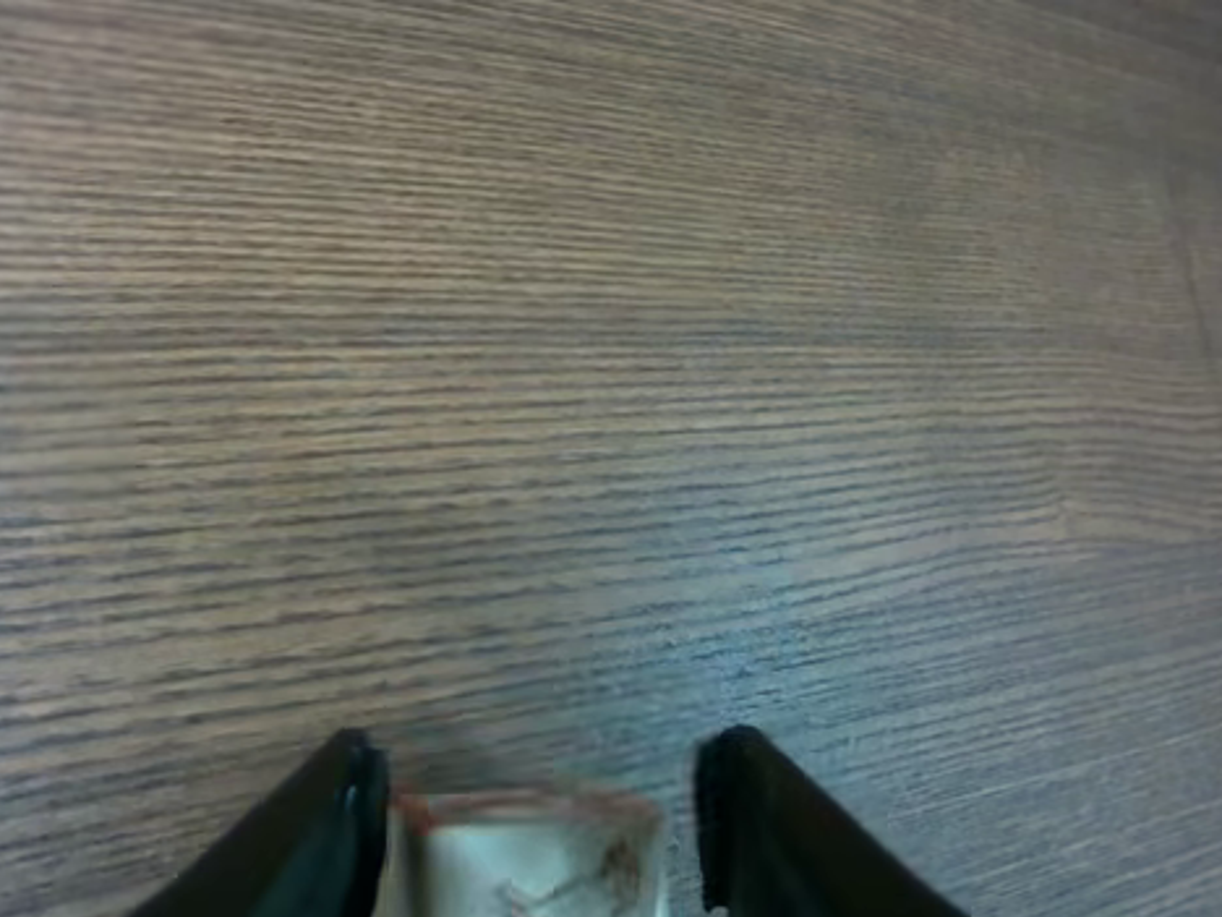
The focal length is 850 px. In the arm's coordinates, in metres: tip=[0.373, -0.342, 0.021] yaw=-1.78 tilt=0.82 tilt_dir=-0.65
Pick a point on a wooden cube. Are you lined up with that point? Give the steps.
Wooden cube: at (513, 863)
Spot straight below the gripper: (547, 771)
Offset right in the picture ≈ -0.009 m
Offset up in the picture ≈ -0.008 m
Picture right, in the arm's axes = (cos(yaw), sin(yaw)) = (cos(-1.78), sin(-1.78)) = (-0.208, -0.978)
Picture up, in the arm's axes = (-sin(yaw), cos(yaw)) = (0.978, -0.208)
Move = offset right · picture right + offset up · picture up = -0.009 · (-0.208, -0.978) + (-0.008) · (0.978, -0.208) = (-0.006, 0.010) m
New position = tip + move = (0.373, -0.342) + (-0.006, 0.010) = (0.367, -0.332) m
Distance to move = √((-0.006)² + 0.010²) = 0.012 m
Lined up (within 0.02 m)? 0.012 < 0.02, so yes
